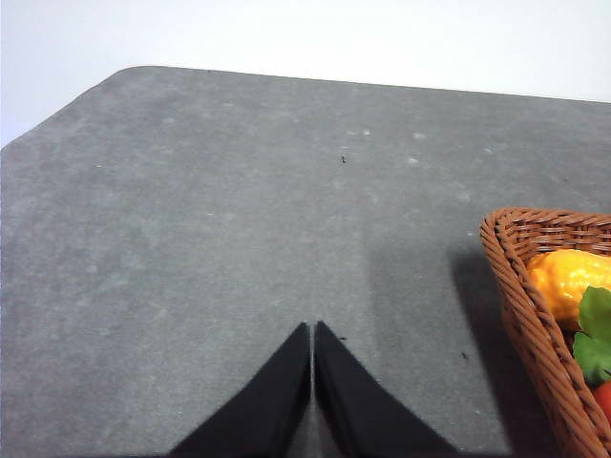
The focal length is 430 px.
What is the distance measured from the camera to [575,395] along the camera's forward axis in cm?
17.3

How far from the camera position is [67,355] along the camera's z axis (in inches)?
9.83

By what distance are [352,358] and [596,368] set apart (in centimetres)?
17.5

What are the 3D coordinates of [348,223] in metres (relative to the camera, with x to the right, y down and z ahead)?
(0.027, -0.004, 0.380)

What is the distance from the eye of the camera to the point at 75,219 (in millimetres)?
354

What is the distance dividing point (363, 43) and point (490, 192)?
1.192 ft

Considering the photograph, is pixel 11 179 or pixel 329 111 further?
pixel 329 111

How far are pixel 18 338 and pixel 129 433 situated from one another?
0.099 meters

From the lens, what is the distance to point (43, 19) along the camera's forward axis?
0.666m

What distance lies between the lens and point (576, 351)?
216 millimetres

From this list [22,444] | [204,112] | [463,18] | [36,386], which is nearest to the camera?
[22,444]

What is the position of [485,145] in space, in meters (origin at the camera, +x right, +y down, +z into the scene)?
(0.208, -0.103, 0.539)

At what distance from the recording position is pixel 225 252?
33.5cm

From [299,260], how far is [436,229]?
13.1 centimetres

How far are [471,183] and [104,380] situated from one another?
37.5 cm

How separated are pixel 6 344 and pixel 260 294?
15.0 cm

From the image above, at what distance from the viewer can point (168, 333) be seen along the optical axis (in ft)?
0.879

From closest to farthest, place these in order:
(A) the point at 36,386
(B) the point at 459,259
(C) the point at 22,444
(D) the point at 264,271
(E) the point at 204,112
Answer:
1. (C) the point at 22,444
2. (A) the point at 36,386
3. (D) the point at 264,271
4. (B) the point at 459,259
5. (E) the point at 204,112

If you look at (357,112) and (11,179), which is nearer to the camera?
(11,179)

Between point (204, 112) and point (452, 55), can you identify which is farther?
point (452, 55)

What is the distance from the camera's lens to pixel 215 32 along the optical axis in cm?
67.7

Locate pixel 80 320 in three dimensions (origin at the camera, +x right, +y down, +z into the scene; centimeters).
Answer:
(-14.7, 5.7, 27.1)

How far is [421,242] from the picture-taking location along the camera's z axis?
14.33 inches
